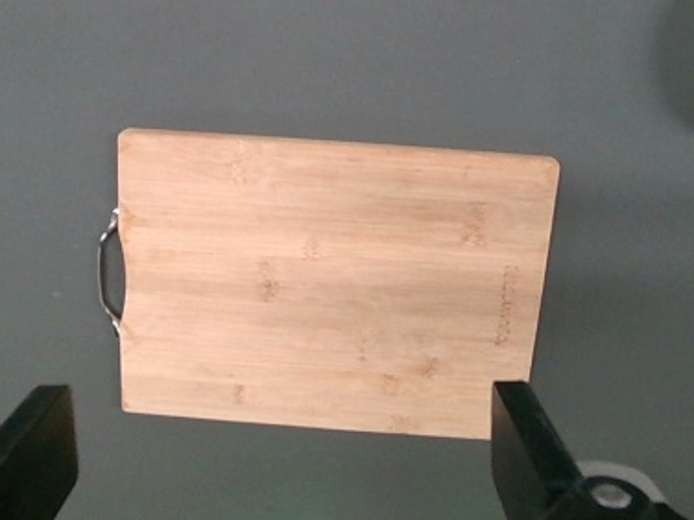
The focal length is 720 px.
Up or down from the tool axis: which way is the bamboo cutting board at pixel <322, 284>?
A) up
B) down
B) down

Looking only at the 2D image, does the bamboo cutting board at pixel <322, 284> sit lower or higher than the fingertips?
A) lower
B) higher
B) higher

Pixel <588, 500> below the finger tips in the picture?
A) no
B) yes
B) yes

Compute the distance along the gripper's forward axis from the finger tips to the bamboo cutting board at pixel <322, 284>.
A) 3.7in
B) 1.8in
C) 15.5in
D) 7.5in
C) 15.5in

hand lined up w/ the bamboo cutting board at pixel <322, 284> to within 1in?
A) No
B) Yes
A) No

